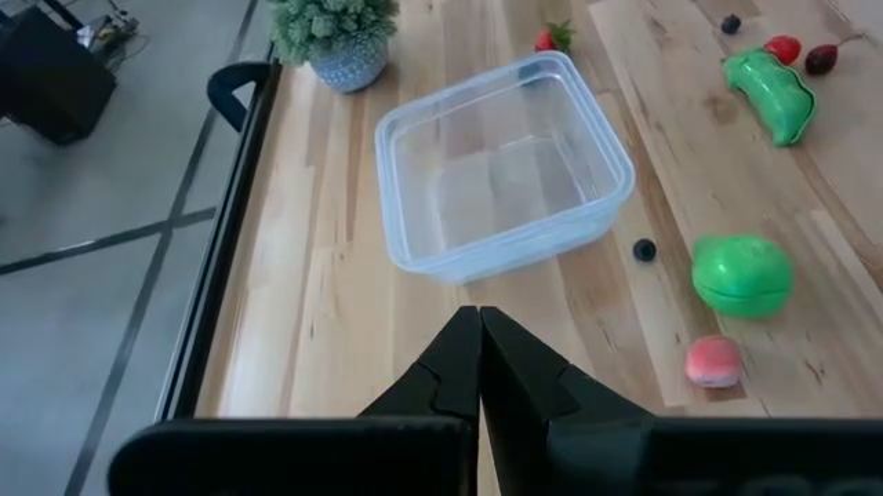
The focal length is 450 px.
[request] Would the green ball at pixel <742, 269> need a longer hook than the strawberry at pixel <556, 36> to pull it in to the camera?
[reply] No
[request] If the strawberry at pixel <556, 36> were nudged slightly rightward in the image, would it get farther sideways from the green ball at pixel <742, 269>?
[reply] No
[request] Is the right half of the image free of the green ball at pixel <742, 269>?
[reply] No
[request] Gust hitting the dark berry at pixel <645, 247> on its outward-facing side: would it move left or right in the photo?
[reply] Left
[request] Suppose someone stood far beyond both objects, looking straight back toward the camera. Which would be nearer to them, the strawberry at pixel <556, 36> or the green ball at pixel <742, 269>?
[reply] The strawberry
